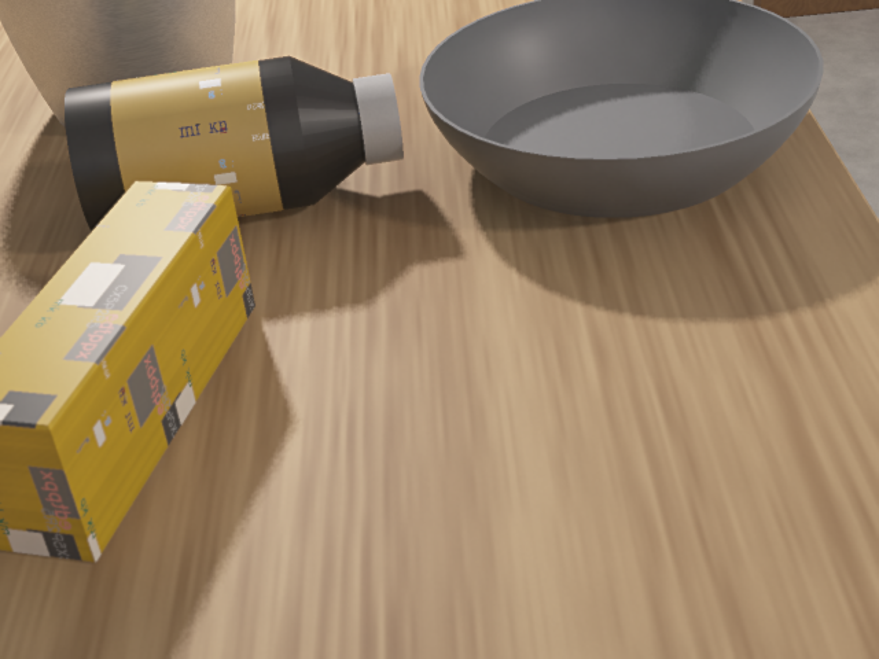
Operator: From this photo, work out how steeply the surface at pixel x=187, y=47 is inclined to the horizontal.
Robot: approx. 78 deg
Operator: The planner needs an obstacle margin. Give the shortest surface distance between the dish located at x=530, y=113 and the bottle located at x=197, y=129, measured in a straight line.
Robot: approx. 1.0 cm
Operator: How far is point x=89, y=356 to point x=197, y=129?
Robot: approx. 12.5 cm
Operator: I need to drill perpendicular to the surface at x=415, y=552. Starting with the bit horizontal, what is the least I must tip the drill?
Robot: approx. 90 deg
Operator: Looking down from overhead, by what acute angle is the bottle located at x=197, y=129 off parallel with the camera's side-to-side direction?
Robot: approx. 9 deg
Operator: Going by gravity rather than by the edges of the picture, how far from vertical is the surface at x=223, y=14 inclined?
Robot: approx. 11 deg
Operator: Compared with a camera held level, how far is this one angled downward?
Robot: approx. 35 deg
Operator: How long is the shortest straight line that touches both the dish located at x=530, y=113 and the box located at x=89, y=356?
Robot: approx. 8.1 cm
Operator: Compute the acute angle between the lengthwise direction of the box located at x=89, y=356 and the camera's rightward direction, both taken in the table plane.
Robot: approx. 76 deg
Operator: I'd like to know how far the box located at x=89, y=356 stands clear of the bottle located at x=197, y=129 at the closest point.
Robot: approx. 2.8 cm
